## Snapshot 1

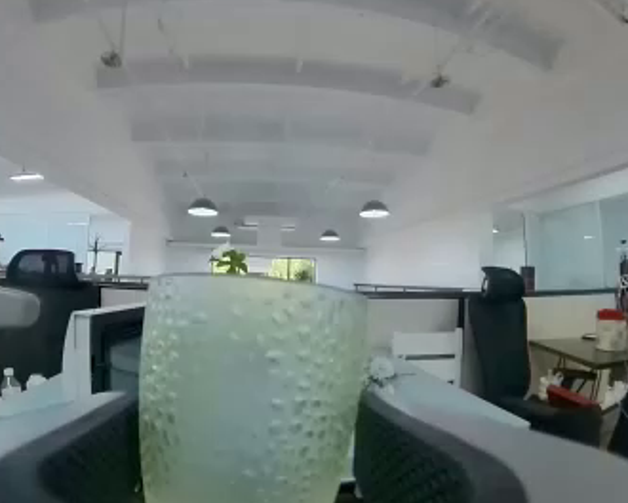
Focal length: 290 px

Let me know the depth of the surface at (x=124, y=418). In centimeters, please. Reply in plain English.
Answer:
Roughly 6.0cm from the viewpoint.
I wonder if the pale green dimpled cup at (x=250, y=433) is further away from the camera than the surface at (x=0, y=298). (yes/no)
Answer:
No
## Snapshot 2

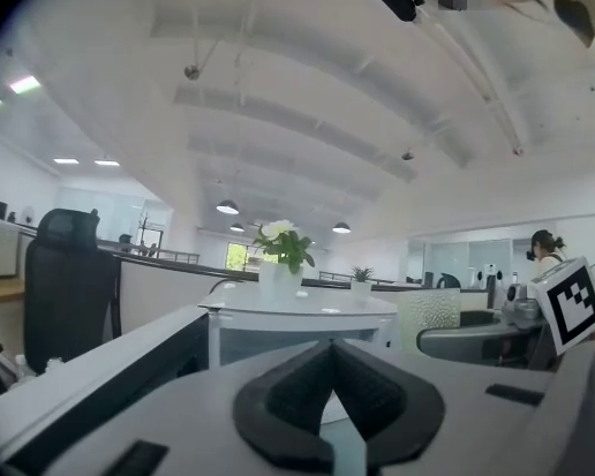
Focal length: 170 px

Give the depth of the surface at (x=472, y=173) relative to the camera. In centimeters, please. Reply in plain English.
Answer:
It's 219.2cm away.
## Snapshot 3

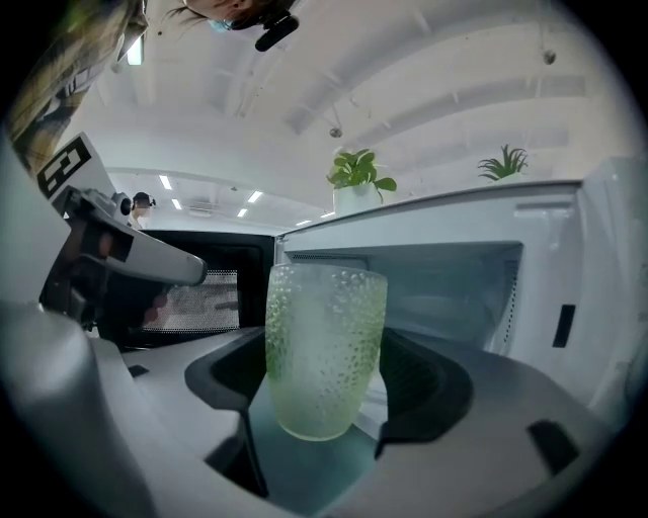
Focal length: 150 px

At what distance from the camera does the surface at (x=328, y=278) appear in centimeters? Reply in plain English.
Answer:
The surface at (x=328, y=278) sits about 6.4cm away.
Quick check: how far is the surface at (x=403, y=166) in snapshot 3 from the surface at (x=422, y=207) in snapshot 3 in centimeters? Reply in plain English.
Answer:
I'd say 434.3cm.
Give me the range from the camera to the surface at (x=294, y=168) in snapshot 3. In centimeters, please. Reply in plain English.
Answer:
Close to 289.7cm.
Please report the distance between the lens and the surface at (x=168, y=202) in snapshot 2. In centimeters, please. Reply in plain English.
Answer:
Depth: 444.6cm.
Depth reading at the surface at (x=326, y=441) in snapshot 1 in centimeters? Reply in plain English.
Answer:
Depth: 7.2cm.
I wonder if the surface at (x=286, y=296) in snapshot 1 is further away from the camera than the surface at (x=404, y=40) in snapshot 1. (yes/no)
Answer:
No
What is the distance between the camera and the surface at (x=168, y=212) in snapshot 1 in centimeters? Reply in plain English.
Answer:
About 593.9cm from the camera.
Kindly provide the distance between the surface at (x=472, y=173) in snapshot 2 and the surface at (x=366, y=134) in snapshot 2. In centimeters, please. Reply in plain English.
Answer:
approx 219.6cm
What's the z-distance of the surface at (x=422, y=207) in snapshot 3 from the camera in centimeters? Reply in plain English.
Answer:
Its depth is about 9.1cm.
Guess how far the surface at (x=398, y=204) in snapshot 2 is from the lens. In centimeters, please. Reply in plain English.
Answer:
That's 398.2cm.
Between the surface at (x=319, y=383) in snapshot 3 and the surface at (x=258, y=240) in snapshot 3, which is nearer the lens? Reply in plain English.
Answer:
I'd say the surface at (x=319, y=383) in snapshot 3.
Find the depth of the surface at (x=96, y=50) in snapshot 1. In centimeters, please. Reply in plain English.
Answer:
It's about 218.2cm away.
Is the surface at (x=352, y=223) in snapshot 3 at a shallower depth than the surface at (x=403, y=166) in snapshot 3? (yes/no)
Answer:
Yes
